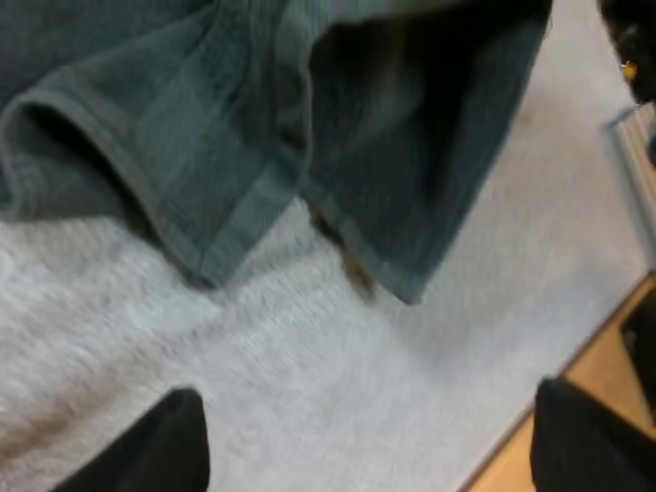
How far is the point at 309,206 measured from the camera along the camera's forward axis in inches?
11.68

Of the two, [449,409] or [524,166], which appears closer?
[449,409]

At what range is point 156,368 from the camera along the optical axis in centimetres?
23.3

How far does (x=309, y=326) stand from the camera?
283 mm

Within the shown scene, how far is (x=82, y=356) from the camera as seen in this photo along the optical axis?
21.7cm

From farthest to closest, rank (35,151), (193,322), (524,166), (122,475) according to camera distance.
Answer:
(524,166) > (193,322) > (35,151) > (122,475)

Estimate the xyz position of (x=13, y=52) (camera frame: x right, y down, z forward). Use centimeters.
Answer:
(-11.6, -7.2, 22.2)

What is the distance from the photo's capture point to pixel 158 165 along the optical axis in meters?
0.240

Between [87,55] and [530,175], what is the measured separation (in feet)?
0.978

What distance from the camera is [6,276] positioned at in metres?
0.207

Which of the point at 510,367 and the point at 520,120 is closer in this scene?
the point at 510,367

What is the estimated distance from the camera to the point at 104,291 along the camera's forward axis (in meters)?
0.226

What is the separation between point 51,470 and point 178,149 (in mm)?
123

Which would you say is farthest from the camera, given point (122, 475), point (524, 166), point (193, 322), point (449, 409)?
point (524, 166)

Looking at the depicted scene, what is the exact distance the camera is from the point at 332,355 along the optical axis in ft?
0.946

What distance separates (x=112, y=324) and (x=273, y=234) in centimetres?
8.2

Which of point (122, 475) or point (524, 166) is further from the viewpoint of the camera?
point (524, 166)

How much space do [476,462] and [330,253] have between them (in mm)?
143

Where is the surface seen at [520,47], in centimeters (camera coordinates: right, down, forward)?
(7.5, -8.9, 26.6)

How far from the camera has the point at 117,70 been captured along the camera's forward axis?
238 millimetres

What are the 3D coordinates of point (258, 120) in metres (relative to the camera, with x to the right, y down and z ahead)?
(-0.034, -0.056, 0.254)

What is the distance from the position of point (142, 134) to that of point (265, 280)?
7.8 centimetres

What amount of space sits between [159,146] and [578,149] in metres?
0.352
